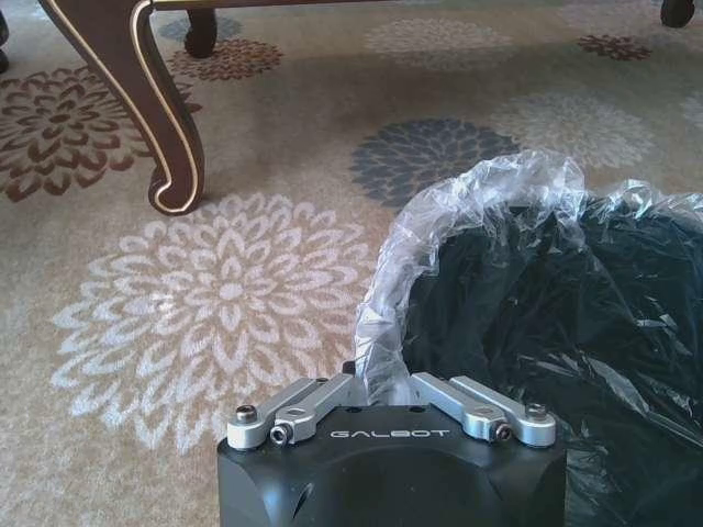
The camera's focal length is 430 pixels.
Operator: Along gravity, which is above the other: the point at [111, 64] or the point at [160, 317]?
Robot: The point at [111, 64]
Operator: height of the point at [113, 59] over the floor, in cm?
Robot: 25.1 centimeters
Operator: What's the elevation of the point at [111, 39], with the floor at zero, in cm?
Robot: 27.3 centimeters
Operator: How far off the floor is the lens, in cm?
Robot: 46.5 centimeters
